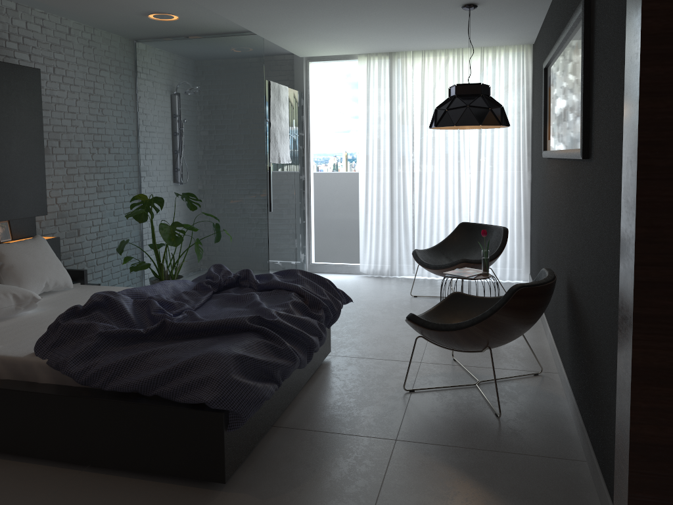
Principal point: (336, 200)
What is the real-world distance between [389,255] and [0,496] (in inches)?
184

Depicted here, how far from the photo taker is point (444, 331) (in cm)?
313

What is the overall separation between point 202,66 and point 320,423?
12.7 ft

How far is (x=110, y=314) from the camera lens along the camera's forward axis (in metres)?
2.90

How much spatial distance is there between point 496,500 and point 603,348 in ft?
2.40

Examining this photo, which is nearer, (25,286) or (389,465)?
(389,465)

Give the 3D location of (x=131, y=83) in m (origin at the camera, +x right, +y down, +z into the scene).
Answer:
(-2.06, -1.17, 5.83)

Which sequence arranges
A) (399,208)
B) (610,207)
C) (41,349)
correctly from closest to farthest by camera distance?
(610,207)
(41,349)
(399,208)

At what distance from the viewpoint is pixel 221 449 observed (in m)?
2.36

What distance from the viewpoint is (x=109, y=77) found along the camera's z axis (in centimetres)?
549

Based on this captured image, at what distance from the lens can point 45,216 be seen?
470 cm

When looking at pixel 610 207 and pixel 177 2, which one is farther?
pixel 177 2

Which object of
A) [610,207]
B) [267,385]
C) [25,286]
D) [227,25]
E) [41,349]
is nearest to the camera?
[610,207]

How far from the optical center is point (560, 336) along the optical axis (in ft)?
11.7

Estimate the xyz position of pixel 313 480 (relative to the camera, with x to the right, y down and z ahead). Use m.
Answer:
(-0.10, 1.18, 2.44)

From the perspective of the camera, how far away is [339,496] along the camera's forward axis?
7.65 ft

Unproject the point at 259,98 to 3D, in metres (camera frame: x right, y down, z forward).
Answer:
(-0.74, -0.98, 5.58)

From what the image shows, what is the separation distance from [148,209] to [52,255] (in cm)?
138

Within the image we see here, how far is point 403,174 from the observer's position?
637 centimetres

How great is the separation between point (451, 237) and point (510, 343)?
1759mm

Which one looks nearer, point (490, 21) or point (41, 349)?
point (41, 349)

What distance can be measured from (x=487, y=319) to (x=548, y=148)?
187 centimetres

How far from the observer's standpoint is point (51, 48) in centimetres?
476
